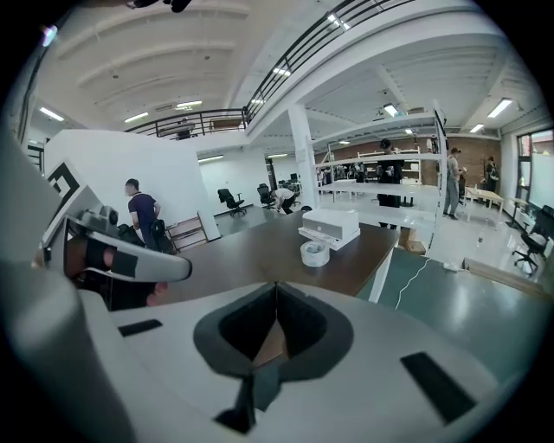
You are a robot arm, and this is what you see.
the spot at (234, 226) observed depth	12 feet
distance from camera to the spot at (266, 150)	18 feet
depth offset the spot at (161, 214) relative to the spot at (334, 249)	4 feet
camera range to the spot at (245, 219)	13 feet
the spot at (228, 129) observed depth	12 feet
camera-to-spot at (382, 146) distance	5 feet
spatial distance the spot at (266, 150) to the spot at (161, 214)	16 feet
